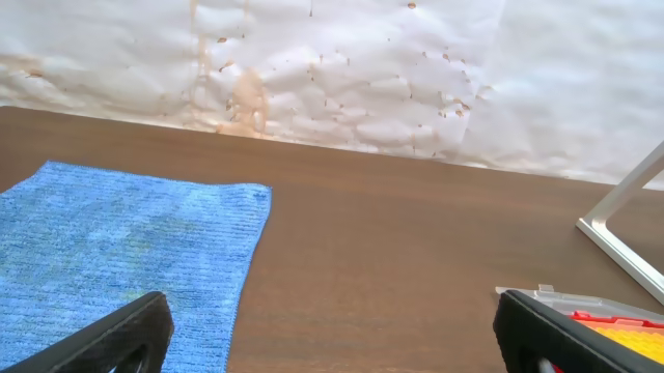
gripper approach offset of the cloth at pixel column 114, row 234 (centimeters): 20.2
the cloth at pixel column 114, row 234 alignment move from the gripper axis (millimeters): left: 232, down: 124
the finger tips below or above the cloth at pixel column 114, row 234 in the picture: below
